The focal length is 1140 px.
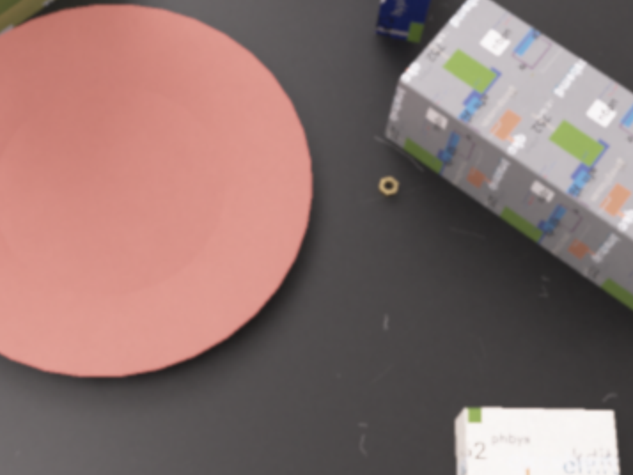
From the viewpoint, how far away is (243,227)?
0.64 metres

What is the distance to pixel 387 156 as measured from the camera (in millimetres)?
672

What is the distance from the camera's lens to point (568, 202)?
1.976 feet

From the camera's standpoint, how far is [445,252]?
652 mm

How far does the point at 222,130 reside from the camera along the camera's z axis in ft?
2.18
